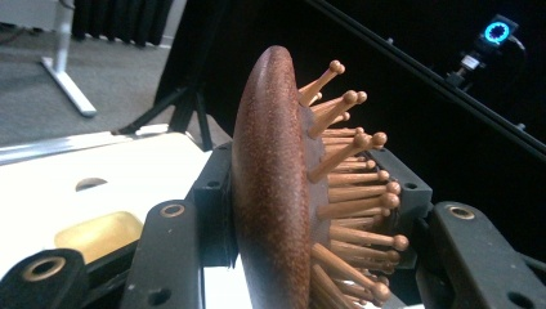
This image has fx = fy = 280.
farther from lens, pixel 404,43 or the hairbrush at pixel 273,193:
pixel 404,43
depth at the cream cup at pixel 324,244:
no cream cup visible
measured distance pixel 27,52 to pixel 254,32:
131.4 centimetres
